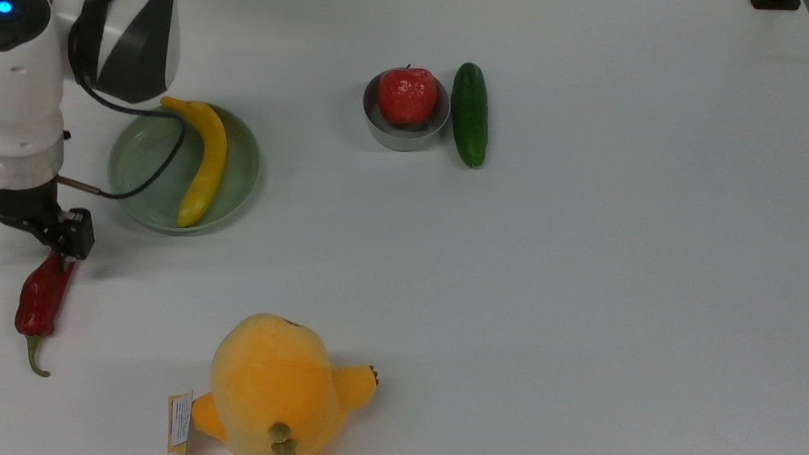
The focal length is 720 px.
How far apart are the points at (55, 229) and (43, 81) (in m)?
0.239
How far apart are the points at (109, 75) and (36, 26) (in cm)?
9.9
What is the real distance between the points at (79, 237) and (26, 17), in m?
0.267
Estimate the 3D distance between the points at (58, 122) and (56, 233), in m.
0.168
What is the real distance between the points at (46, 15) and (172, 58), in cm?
12.9
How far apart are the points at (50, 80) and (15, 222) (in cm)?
22.7
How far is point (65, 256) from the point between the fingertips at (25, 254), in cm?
6.7
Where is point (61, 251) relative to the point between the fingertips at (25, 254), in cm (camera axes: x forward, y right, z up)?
-3.9, 5.7, 0.3
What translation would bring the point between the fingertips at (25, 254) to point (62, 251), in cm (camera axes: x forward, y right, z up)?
-3.9, 5.8, 0.3
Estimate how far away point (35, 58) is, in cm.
57.6
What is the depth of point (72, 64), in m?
0.659
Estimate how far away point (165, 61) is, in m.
0.672
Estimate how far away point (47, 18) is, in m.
0.578
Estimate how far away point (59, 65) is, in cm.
61.4
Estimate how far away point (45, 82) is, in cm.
60.1
